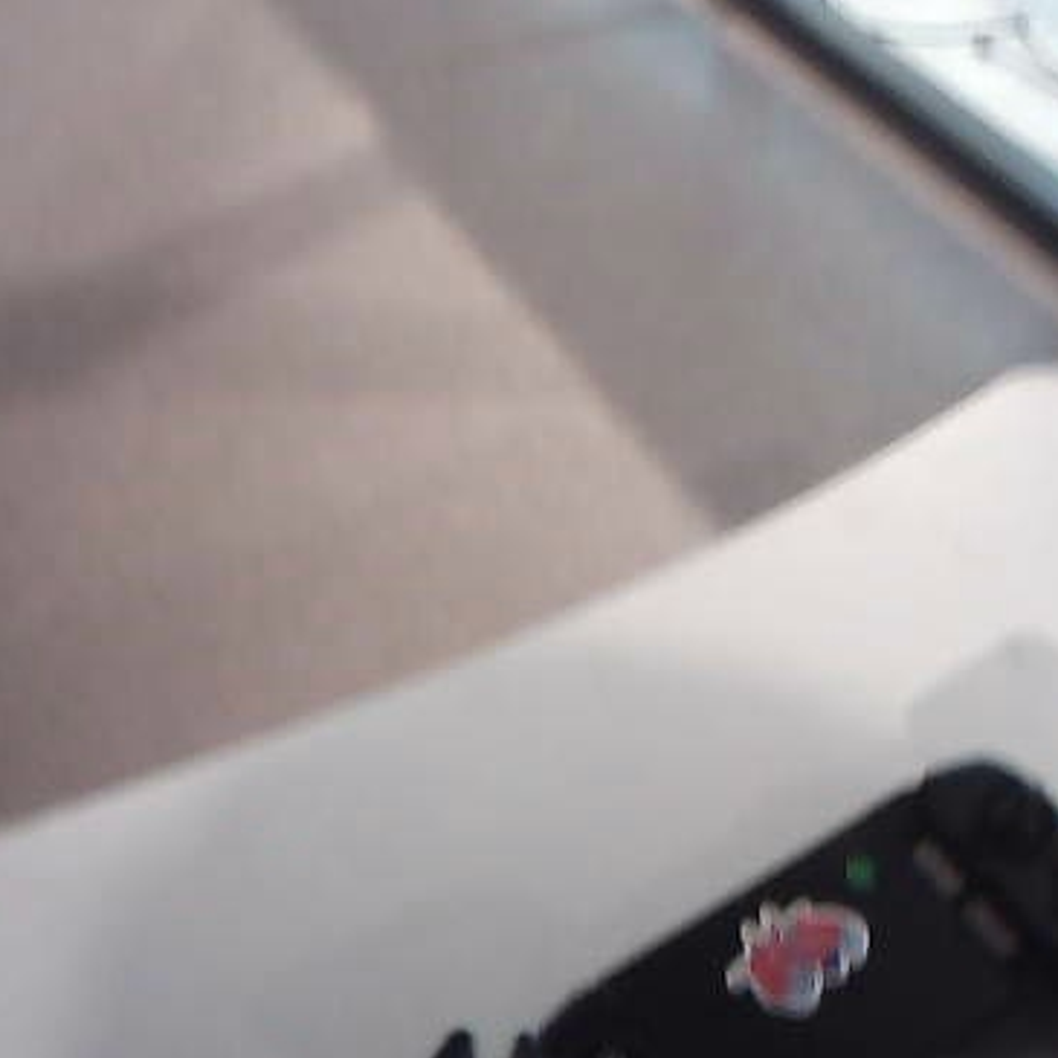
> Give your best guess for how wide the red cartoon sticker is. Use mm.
37 mm
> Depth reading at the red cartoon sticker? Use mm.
443 mm
